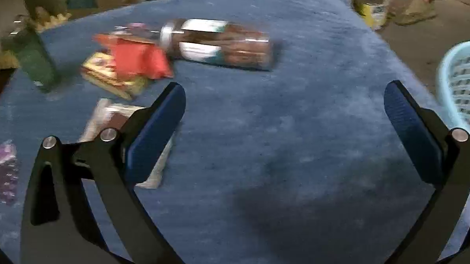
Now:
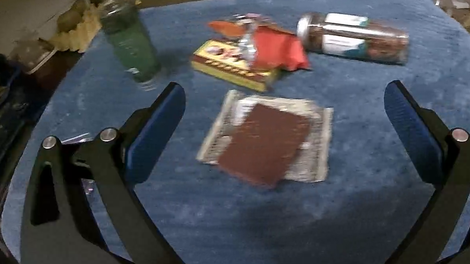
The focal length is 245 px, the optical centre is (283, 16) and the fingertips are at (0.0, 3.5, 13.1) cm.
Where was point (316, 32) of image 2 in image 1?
[177, 40]
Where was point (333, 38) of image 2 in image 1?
[189, 45]
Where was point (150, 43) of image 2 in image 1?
[48, 58]
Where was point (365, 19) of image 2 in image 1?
[223, 24]
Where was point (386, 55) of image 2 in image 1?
[246, 61]
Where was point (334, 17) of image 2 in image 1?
[194, 23]
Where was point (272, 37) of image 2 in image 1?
[131, 48]
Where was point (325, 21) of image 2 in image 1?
[185, 27]
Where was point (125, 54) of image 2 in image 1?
[29, 69]
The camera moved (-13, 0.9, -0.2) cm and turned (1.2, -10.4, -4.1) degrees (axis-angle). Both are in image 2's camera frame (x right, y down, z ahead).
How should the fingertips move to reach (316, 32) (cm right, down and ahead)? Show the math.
Match in image 1: (177, 40)
Lens distortion: too large to triangulate
Depth ≈ 32.4 cm
Right of the camera = (x - centre x) · depth / focal length = (316 - 283) · 32.4 / 245 = 4.4 cm
Down from the camera = (y - centre y) · depth / focal length = (32 - 16) · 32.4 / 245 = 2.1 cm
From the fingertips = (right, down, depth) - fingertips = (4.4, 2.1, 32.4) - (0.0, 3.5, 13.1) = (4.4, -1.4, 19.3) cm
Is that point where the fingertips would close? no
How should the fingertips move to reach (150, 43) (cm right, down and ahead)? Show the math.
Match in image 1: (48, 58)
Lens distortion: too large to triangulate
Depth ≈ 29.1 cm
Right of the camera ≈ -17.8 cm
Down from the camera ≈ 3.5 cm
From the fingertips = (right, down, depth) - fingertips = (-17.8, 3.5, 29.1) - (0.0, 3.5, 13.1) = (-17.8, 0.0, 16.0) cm
Is that point where the fingertips would close? no
